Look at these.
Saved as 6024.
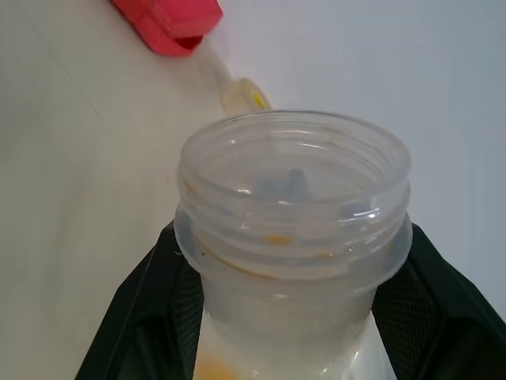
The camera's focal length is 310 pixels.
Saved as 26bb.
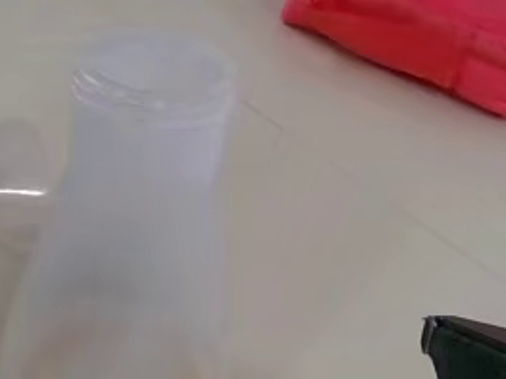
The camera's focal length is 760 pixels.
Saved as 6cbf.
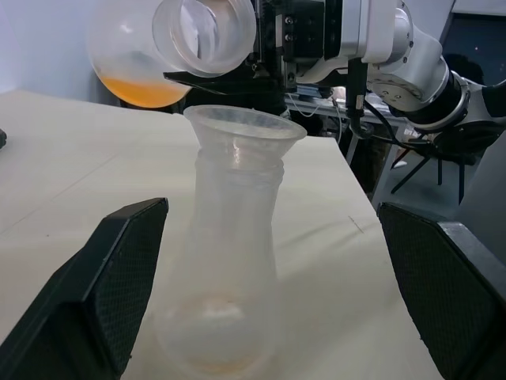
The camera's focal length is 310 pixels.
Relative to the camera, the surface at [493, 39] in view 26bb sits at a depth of 58.0 centimeters.
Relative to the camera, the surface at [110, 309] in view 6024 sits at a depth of 6.0 centimeters.
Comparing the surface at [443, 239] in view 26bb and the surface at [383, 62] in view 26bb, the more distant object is the surface at [383, 62] in view 26bb.
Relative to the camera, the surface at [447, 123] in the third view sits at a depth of 30.8 centimeters.
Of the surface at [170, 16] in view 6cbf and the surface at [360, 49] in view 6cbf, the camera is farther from the surface at [360, 49] in view 6cbf.
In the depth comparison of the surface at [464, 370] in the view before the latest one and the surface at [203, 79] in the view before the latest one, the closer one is the surface at [464, 370] in the view before the latest one.
